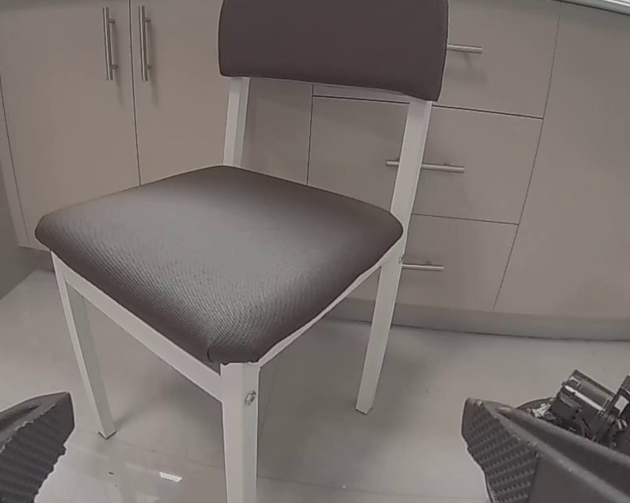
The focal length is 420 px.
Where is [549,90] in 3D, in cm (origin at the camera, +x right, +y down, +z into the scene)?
(45.0, -28.9, 71.3)

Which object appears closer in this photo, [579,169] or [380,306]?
[380,306]

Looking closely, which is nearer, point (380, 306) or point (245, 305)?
point (245, 305)

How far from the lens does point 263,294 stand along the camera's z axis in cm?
38.8

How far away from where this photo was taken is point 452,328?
1.066 meters

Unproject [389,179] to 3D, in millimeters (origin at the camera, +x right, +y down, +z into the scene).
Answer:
(150, -140, 833)

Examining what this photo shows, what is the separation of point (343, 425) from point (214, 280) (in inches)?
20.85

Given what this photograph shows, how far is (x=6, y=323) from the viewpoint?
89.4 cm

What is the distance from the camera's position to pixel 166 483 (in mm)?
645

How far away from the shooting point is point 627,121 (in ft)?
2.375

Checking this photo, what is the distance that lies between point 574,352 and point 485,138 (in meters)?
0.634

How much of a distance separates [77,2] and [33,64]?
0.188 m

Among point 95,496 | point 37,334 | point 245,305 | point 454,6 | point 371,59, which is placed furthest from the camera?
point 37,334

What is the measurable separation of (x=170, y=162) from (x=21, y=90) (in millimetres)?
408

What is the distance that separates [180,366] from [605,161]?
2.827 feet

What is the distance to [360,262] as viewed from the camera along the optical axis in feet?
1.622

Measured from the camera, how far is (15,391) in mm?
733

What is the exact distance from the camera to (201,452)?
71.0 centimetres

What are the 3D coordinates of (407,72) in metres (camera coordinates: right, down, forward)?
(0.126, -0.231, 0.522)

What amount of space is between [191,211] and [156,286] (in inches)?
6.77

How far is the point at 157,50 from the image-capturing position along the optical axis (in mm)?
731

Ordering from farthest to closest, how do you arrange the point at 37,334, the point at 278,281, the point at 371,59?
the point at 37,334 > the point at 371,59 > the point at 278,281

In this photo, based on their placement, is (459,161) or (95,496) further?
(459,161)
